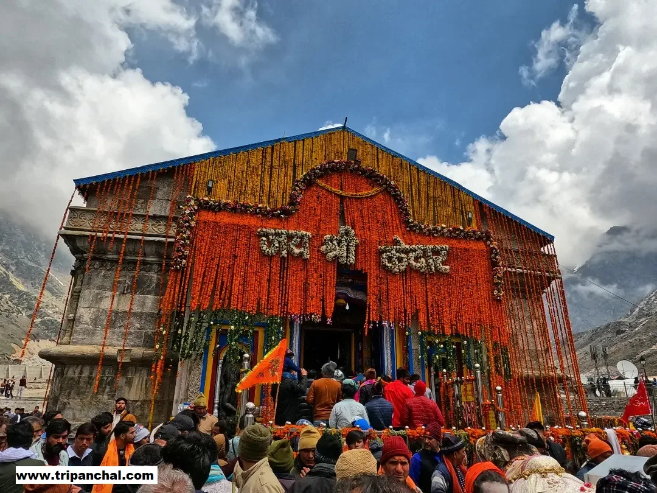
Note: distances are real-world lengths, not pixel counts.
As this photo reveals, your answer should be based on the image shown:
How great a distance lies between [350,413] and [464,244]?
897 centimetres

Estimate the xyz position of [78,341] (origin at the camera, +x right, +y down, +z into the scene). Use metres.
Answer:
(-6.61, 2.50, 10.94)

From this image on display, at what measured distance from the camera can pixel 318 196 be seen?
13.3 metres

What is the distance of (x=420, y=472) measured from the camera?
4.24m

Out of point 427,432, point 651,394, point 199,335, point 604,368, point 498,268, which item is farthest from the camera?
point 604,368

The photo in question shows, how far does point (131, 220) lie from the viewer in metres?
12.0

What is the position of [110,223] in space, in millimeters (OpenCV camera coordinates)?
(-6237, -652, 11812)

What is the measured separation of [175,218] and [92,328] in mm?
3718

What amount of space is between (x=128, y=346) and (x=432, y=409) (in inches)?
338

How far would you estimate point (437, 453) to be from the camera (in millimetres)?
4215

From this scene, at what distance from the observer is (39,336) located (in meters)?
69.2

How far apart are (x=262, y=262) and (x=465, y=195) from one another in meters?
7.80

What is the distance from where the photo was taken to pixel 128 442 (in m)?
4.77

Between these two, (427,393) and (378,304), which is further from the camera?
(378,304)

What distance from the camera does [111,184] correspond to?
12.2m

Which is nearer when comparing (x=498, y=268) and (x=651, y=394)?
(x=651, y=394)

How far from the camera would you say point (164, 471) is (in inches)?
102

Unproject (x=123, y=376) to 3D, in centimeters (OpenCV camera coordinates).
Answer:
(-543, 343, 1092)

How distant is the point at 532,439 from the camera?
4684 millimetres

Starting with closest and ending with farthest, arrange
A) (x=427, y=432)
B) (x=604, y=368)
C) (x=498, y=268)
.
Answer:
(x=427, y=432)
(x=498, y=268)
(x=604, y=368)

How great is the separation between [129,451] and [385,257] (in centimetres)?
928

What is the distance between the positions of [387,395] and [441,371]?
5562 mm
